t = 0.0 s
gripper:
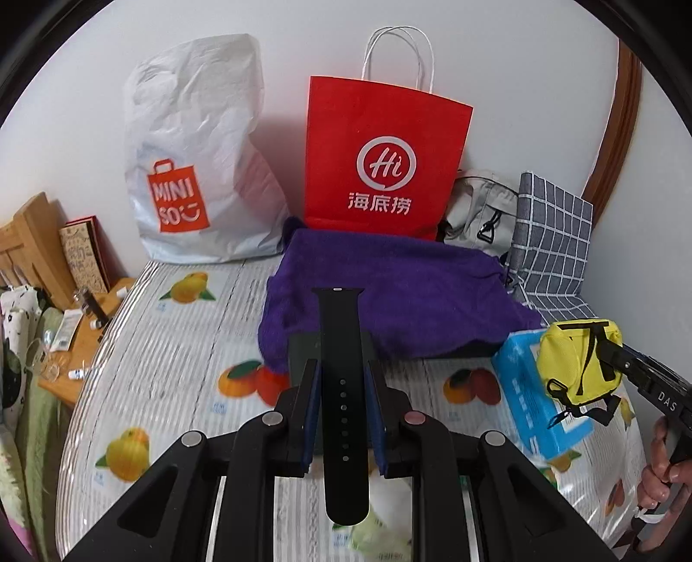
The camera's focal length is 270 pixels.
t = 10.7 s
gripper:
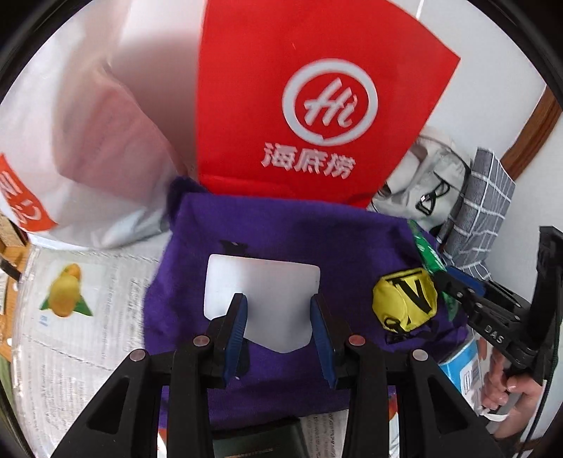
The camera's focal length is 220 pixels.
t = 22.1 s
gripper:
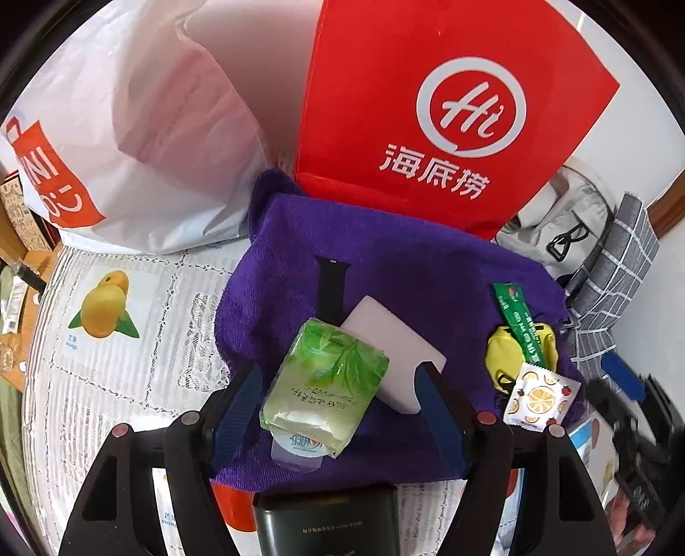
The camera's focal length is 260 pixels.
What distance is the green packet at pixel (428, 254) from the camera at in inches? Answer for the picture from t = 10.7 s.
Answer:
about 7.3 in
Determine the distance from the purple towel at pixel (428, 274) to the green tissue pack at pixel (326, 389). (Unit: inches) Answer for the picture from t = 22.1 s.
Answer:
about 6.2 in
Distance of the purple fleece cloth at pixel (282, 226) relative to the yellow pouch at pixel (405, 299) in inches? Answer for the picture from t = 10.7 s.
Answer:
about 6.8 in
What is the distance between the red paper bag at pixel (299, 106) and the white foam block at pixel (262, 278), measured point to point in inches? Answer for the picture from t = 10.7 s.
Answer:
about 5.5 in
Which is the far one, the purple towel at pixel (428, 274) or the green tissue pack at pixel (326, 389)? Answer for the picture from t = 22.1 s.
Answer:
the purple towel
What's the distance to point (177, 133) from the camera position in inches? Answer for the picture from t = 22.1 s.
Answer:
about 4.0 in
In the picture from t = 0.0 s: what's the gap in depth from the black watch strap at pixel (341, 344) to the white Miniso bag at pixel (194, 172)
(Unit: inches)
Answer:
about 4.6 in
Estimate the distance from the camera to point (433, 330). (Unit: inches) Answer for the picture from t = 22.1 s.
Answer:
about 8.7 in
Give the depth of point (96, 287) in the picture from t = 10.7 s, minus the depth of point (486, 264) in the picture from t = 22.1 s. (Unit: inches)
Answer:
-3.6 in
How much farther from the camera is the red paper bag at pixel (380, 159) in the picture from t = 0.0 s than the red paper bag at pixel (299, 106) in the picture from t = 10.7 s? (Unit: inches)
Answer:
7.0 in
